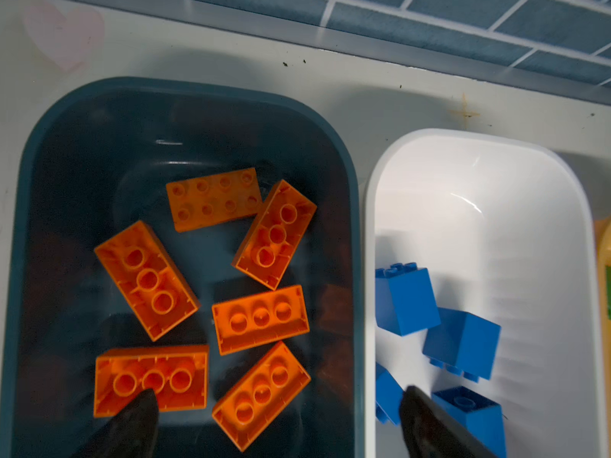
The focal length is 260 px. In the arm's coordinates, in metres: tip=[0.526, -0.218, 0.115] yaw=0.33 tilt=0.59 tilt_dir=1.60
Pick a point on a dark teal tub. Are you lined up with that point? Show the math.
Dark teal tub: at (24, 199)
Going straight down, the gripper lands at: (251, 338)
Gap right in the picture: about -0.106 m
Gap up in the picture: about 0.072 m
Picture right, in the arm's axes = (cos(yaw), sin(yaw)) = (cos(0.33), sin(0.33)) = (0.946, 0.324)
Picture up, in the arm's axes = (-sin(yaw), cos(yaw)) = (-0.324, 0.946)
Move = gap right * picture right + gap up * picture up = -0.106 * (0.946, 0.324) + 0.072 * (-0.324, 0.946) = (-0.124, 0.034) m
Target = tip + move = (0.526, -0.218) + (-0.124, 0.034) = (0.402, -0.184) m
Distance to move = sqrt((-0.124)^2 + 0.034^2) = 0.129 m
Lined up (within 0.02 m)? 0.129 >= 0.02, so no
